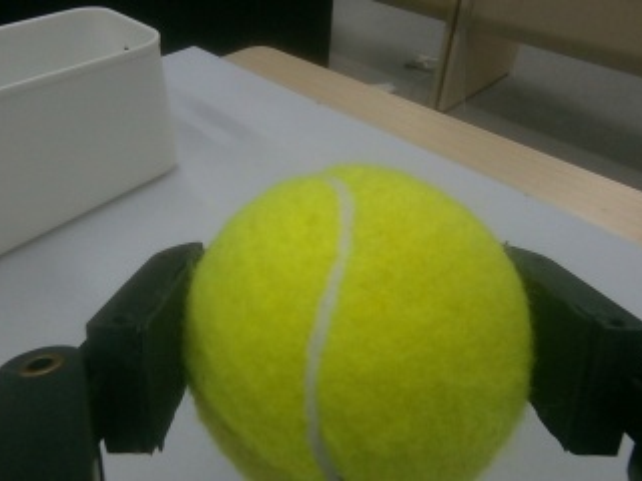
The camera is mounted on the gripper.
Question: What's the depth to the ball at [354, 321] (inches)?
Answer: 2.6 inches

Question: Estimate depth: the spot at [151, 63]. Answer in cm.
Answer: 26.1 centimeters

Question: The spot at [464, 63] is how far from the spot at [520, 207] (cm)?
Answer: 158.1 centimeters

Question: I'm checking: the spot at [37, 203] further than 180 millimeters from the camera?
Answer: Yep

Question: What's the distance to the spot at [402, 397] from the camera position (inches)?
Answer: 2.5 inches

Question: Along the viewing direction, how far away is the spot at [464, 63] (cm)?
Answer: 168.1 centimeters

